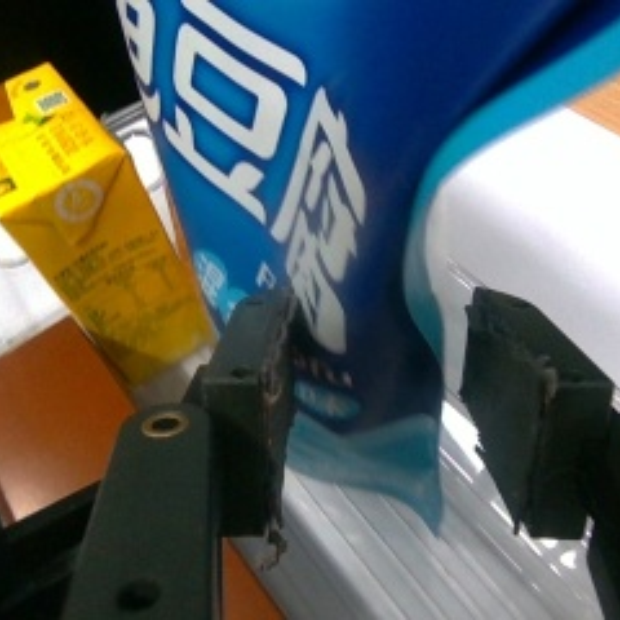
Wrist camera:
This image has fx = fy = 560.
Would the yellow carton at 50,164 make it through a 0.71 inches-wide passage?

No

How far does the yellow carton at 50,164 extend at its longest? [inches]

~4.6 inches

